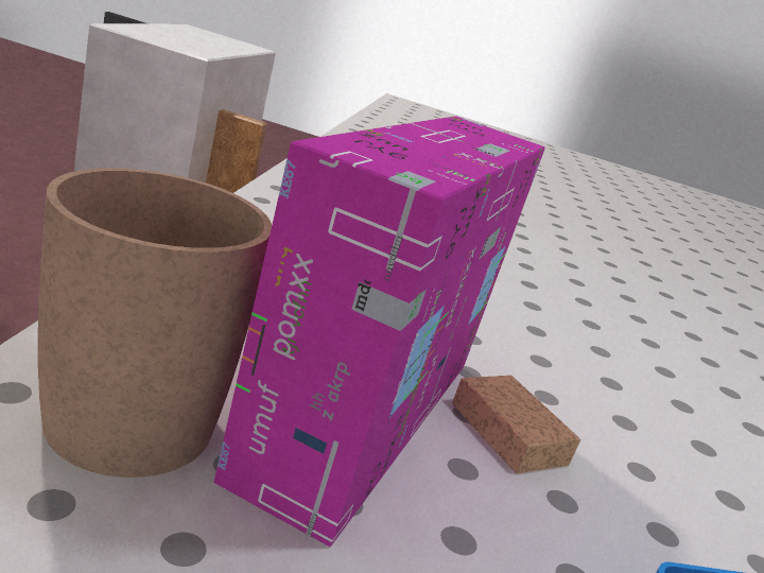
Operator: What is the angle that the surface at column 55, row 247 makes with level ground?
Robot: about 90 deg
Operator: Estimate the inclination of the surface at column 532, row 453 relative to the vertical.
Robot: about 0 deg
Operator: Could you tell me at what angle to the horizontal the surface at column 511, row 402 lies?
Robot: about 0 deg
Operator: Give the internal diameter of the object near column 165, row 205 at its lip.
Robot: about 0.079 metres
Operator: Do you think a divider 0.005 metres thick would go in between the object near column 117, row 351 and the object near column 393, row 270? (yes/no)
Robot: yes
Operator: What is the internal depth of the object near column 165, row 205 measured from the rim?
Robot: about 0.101 metres
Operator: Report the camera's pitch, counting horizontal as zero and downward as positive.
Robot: about 22 deg
